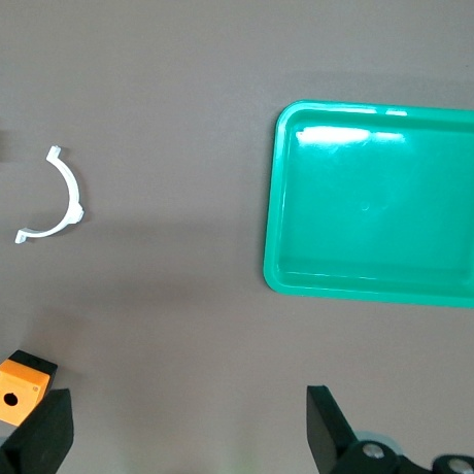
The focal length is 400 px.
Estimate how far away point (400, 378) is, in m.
0.61
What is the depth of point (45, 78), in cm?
54.4
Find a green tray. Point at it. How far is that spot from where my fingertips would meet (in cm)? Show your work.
Where the fingertips would meet: at (189, 394), depth ~ 16.4 cm
Green tray: at (394, 216), depth ~ 56.0 cm
Ahead = object depth - fingertip depth = 56.0 - 16.4 = 39.6 cm
Right of the fingertips ~ 26.2 cm
Down from the fingertips ~ -10.5 cm
Straight-line distance = sqrt(ahead**2 + right**2 + down**2) = sqrt(39.6**2 + 26.2**2 + (-10.5)**2) = 48.6 cm
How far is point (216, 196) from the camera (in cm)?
56.7
